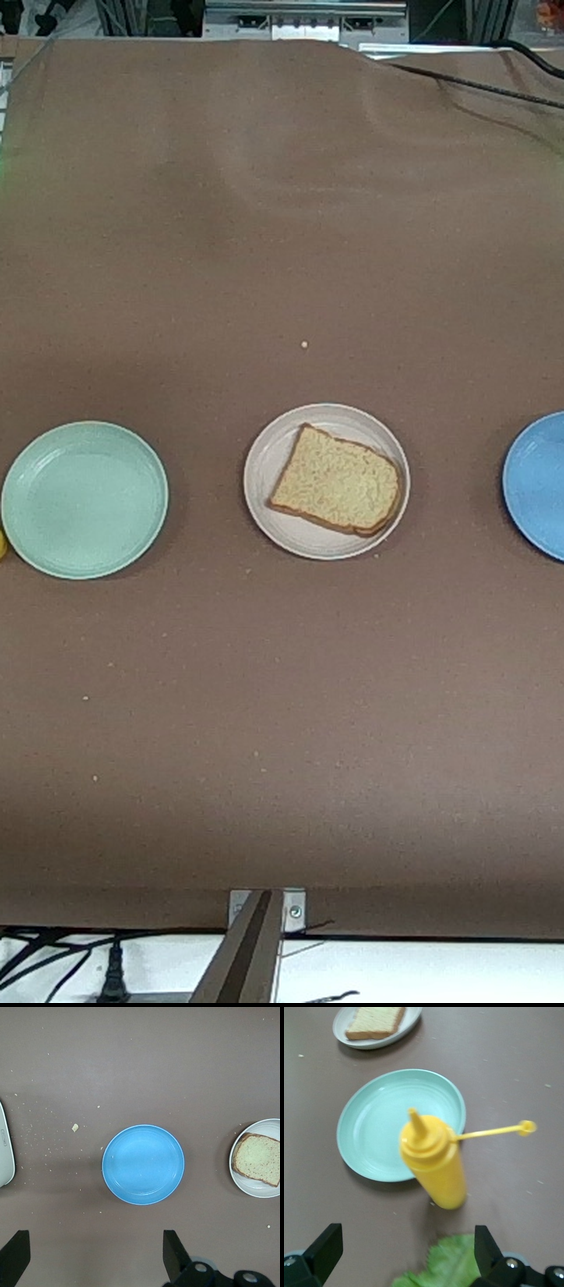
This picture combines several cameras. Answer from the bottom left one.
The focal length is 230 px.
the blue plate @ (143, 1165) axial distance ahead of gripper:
40 cm.
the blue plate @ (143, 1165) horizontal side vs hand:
Right.
